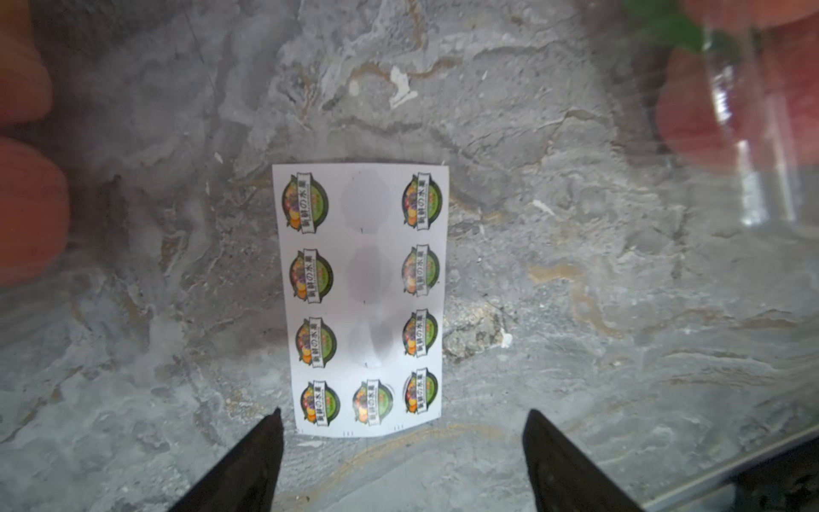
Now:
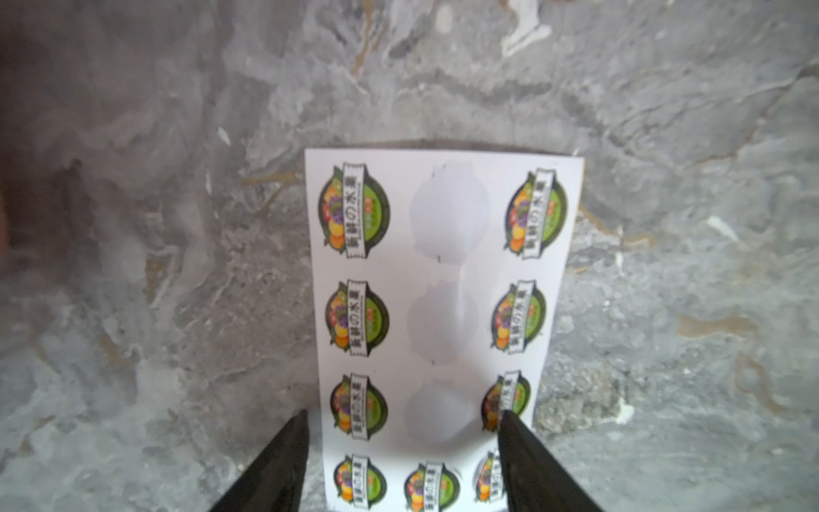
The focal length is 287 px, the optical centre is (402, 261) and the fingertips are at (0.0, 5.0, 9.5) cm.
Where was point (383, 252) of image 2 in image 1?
[325, 229]
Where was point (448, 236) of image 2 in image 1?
[366, 216]
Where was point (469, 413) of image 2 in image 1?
[394, 341]
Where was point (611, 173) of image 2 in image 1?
[467, 175]
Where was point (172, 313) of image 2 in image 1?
[180, 279]
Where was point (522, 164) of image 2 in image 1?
[408, 170]
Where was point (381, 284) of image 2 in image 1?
[326, 250]
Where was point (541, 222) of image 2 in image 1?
[426, 206]
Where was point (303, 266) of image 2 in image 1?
[273, 241]
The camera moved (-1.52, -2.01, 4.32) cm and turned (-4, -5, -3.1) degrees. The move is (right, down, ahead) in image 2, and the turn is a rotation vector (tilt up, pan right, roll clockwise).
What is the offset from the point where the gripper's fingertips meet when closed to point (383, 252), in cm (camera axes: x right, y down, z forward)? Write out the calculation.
In image 1: (325, 229)
Lens distortion: small
Without the rotation = (325, 229) rotated by (4, 5, 3.1) degrees = (353, 206)
Parallax in y = 206 − 252 = -46 px
Pixels from centre = 206 − 261 = -55 px
Depth = (focal length × move down − pixels from centre × move ahead) / parallax = (287 × (-2.01) − (-55) × 4.32) / (-46) = (-576.87 − (-237.6)) / (-46) = -339.27 / (-46) = 7.4 cm
Right of the camera = (x − centre x) × depth / focal length = (383 − 402) × 7.4 / 287 = -0.5 cm
Down from the camera = (y − centre y) × depth / focal length = (252 − 261) × 7.4 / 287 = -0.2 cm
From the fingertips = (right, down, depth) − fingertips = (-0.5, -0.2, 7.4) − (0.0, 5.0, 9.5) = (-0.5, -5.2, -2.1) cm
Between the fingers? no
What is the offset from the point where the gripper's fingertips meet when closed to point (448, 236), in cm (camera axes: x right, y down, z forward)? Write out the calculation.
In image 1: (366, 216)
Lens distortion: small
Without the rotation = (366, 216) rotated by (4, 5, 3.1) degrees = (394, 194)
Parallax in x = 394 − 448 = -54 px
Pixels from centre = 394 − 402 = -8 px
Depth = (focal length × move right − pixels from centre × move ahead) / parallax = (287 × (-1.52) − (-8) × 4.32) / (-54) = (-436.24 − (-34.56)) / (-54) = -401.68 / (-54) = 7.4 cm
Right of the camera = (x − centre x) × depth / focal length = (448 − 402) × 7.4 / 287 = 1.2 cm
Down from the camera = (y − centre y) × depth / focal length = (236 − 261) × 7.4 / 287 = -0.6 cm
From the fingertips = (right, down, depth) − fingertips = (1.2, -0.6, 7.4) − (0.0, 5.0, 9.5) = (1.2, -5.6, -2.1) cm
Between the fingers? no
